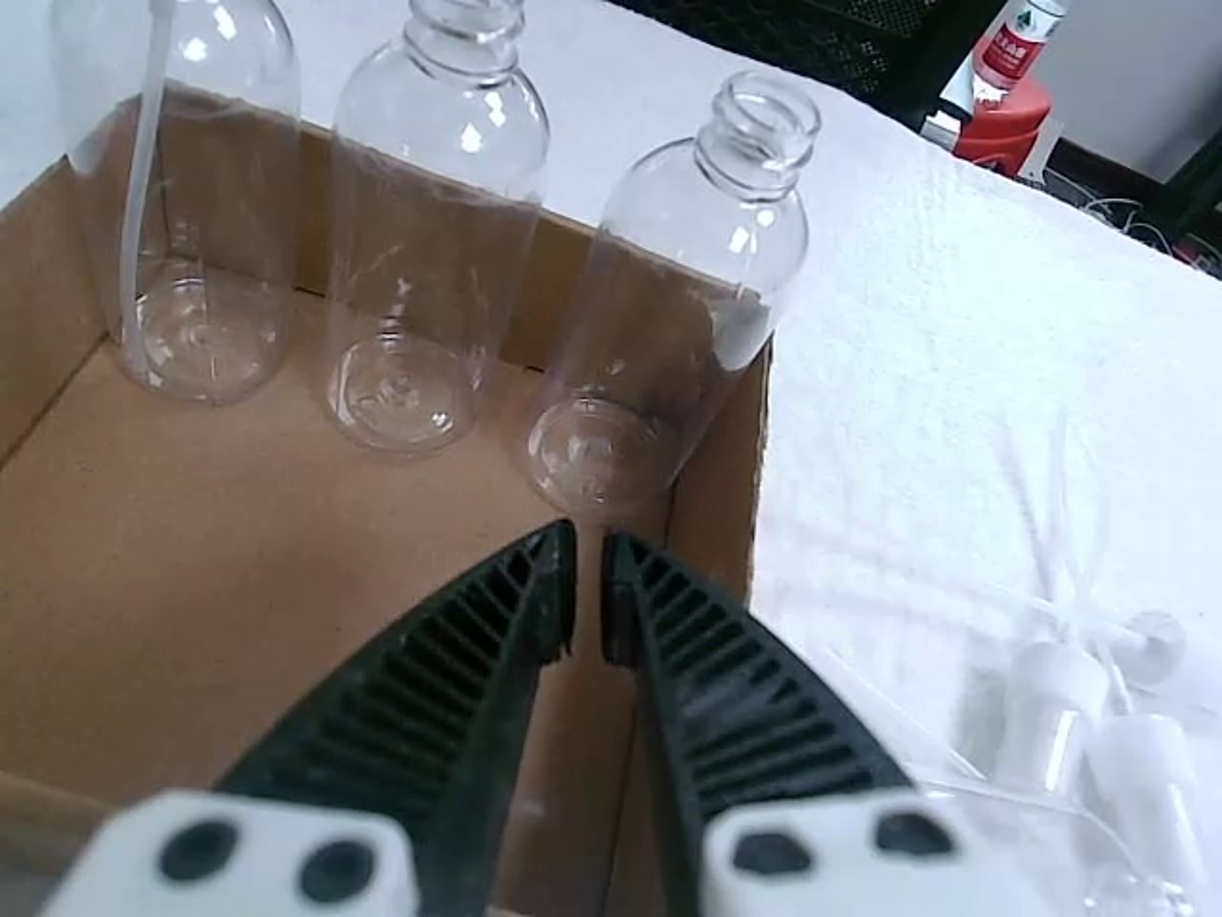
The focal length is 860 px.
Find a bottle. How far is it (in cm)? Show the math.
Location: (430, 213)
Edge pixels: (332, 221), (532, 227)
Size in pixels = sqrt((532 - 332)**2 + (227 - 221)**2) = 200 px
Actual size ~ 4.3 cm
Distance = focal length * actual size / size in pixels = 860 * 4.3 / 200 = 18.5 cm
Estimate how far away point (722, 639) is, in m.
0.110
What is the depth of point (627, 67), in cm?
40.5
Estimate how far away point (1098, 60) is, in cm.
166.1
